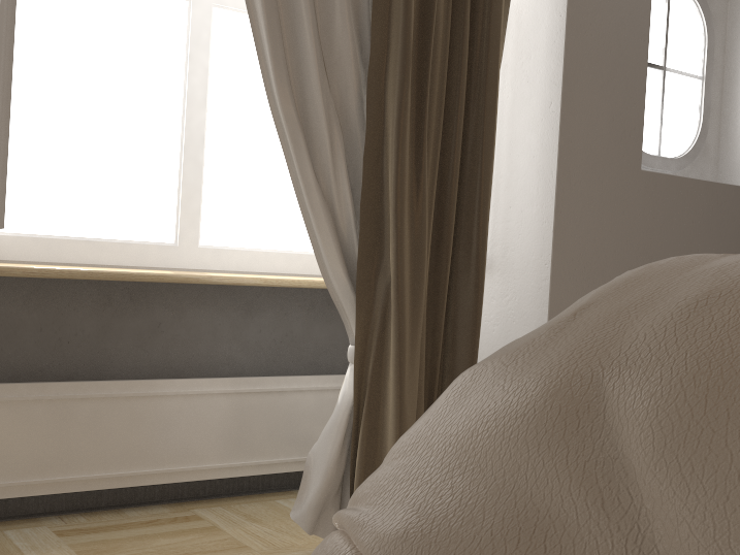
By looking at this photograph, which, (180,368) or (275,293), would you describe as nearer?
(180,368)

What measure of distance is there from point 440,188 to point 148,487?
1427 mm

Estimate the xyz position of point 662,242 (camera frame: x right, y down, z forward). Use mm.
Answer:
(1030, -122, 3269)

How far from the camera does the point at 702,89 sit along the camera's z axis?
12.3ft

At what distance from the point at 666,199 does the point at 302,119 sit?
1402 mm

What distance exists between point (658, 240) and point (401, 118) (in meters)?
1.18

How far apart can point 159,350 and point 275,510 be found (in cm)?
68

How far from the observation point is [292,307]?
3.44 m

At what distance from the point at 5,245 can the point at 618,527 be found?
9.40ft

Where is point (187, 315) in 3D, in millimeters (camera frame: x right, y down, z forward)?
(-640, 132, 3188)

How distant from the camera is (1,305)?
2818 mm

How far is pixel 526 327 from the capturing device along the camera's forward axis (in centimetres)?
302

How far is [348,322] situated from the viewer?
2.77 m

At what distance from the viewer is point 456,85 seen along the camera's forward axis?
9.28ft

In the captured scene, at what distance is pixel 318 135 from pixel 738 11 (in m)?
2.15

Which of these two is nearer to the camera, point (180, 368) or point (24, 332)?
point (24, 332)

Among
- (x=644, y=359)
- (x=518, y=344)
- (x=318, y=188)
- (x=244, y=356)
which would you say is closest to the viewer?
(x=644, y=359)

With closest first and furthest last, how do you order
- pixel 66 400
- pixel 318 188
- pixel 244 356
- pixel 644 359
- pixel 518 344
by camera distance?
pixel 644 359, pixel 518 344, pixel 318 188, pixel 66 400, pixel 244 356

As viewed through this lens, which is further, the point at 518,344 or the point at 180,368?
the point at 180,368

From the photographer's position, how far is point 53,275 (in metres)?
2.67

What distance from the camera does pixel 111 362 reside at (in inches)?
120

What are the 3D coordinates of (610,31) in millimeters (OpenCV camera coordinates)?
(797, -817, 3060)

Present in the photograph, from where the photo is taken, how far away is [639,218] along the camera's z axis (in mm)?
3191
